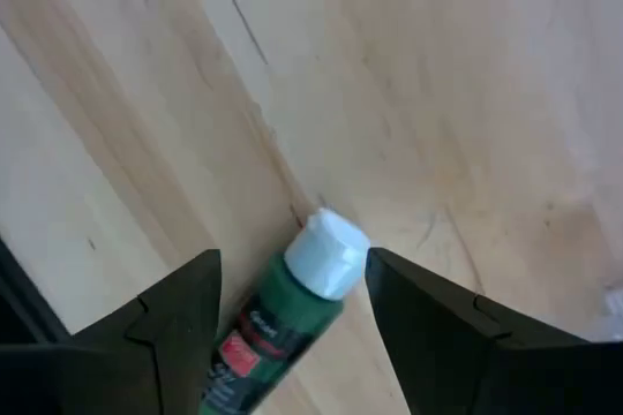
**What's the approach-axis offset to the green paint bottle at (286, 317) from the fingertips? No need to be exact.**
2 centimeters.

**Would the jaws have to travel up or down in the wrist-cam image to be aimed directly at the green paint bottle at (286, 317)?**
Down.

**does the gripper need to shift right to line up with the white cap at (329, 250)**
Yes.

